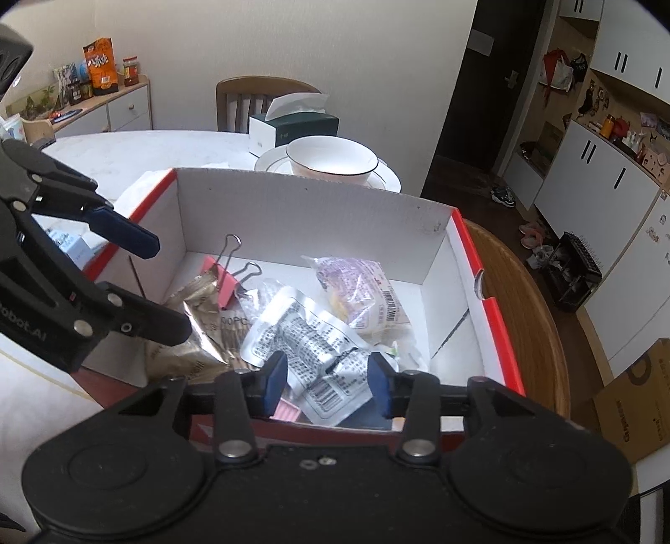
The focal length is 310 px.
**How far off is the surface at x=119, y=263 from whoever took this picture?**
196 millimetres

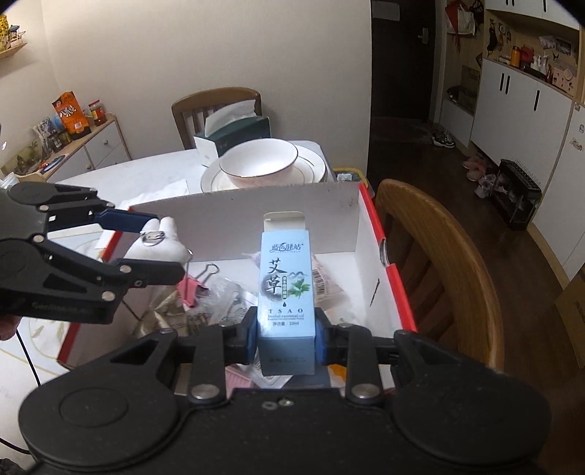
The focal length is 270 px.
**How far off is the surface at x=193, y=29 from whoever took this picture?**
847 millimetres

